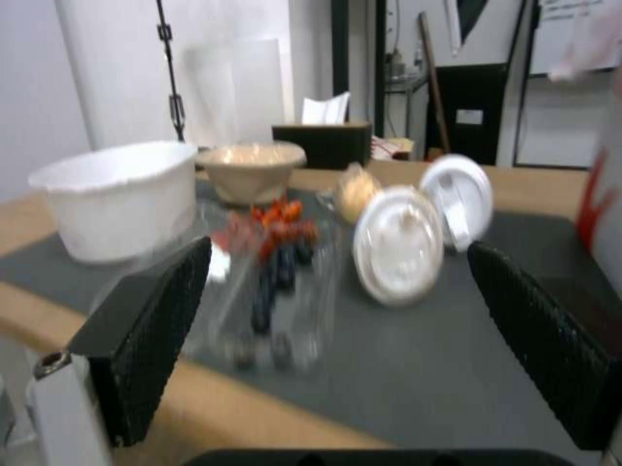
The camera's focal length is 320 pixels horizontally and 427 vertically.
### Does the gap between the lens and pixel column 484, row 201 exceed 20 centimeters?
yes

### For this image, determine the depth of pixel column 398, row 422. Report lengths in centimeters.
22.2

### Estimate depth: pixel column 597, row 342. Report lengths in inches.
2.8

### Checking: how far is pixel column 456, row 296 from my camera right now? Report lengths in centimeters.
33.2

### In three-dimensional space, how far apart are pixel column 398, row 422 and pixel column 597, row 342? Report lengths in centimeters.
17.2

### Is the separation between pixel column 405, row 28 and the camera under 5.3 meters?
yes

